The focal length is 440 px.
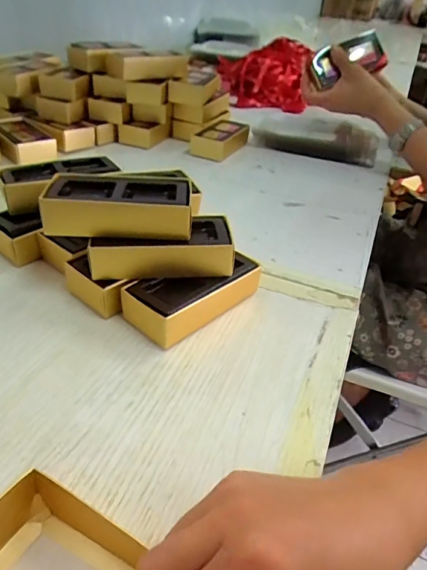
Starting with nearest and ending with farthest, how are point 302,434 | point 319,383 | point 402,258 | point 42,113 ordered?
point 302,434 → point 319,383 → point 42,113 → point 402,258

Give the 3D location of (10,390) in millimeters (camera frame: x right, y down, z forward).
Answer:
(-139, 72, 301)

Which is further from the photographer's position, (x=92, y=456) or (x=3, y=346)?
(x=3, y=346)

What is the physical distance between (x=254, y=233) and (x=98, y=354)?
0.241 metres

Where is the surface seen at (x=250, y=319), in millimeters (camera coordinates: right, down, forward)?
(32, 30, 385)

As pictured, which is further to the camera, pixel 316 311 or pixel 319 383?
pixel 316 311

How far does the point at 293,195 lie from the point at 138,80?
287 mm

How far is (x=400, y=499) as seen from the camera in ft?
0.684

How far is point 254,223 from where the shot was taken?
52.4cm

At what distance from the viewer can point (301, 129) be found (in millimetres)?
768

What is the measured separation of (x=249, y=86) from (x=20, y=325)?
0.839m

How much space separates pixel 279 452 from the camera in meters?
0.282

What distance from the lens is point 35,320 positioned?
0.360 meters

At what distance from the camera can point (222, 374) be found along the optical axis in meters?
0.334

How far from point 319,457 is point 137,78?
58.7 cm

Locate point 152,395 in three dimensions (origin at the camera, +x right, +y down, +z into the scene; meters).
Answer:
(-0.043, 0.078, 0.311)

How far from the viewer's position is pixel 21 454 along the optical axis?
267 mm

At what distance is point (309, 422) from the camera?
303mm

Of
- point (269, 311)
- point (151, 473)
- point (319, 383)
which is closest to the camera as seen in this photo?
point (151, 473)

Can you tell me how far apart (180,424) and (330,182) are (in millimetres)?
471

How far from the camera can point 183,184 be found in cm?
38.0

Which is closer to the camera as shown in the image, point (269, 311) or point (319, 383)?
point (319, 383)

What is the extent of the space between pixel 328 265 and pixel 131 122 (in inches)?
16.10
